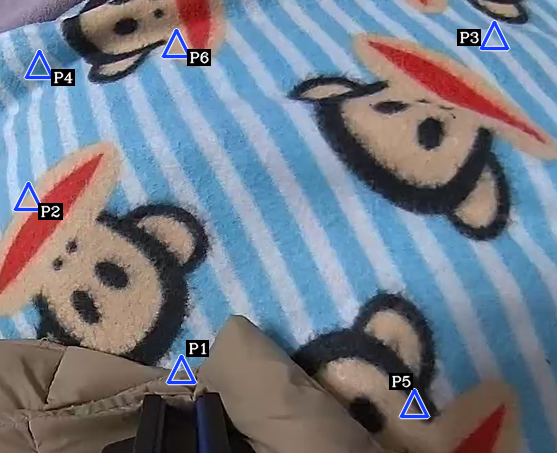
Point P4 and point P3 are 0.195 metres apart.
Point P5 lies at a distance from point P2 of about 0.147 metres.
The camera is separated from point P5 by 0.100 metres.
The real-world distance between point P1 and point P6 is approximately 0.128 metres.
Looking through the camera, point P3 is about 0.144 metres away.
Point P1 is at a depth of 0.112 metres.
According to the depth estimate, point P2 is 0.140 metres from the camera.
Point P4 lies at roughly 0.164 metres from the camera.
